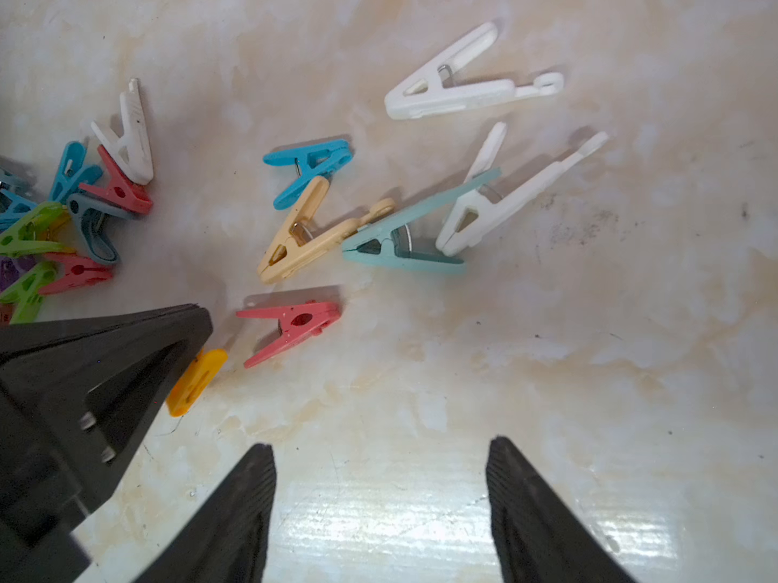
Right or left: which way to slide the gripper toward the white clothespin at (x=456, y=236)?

right

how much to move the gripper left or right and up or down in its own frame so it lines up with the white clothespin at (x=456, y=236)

right by 0.032 m, then up by 0.023 m

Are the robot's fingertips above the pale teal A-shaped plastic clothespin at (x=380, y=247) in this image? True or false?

false

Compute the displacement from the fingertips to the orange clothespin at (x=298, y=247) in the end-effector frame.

left by 0.046 m, then up by 0.010 m, then forward by 0.108 m

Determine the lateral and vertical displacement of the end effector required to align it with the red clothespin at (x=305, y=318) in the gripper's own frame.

left by 0.043 m, then down by 0.023 m

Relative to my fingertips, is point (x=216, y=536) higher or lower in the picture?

lower

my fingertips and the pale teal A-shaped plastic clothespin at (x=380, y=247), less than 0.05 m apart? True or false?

false

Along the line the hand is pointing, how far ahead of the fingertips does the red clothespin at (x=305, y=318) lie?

0.097 m

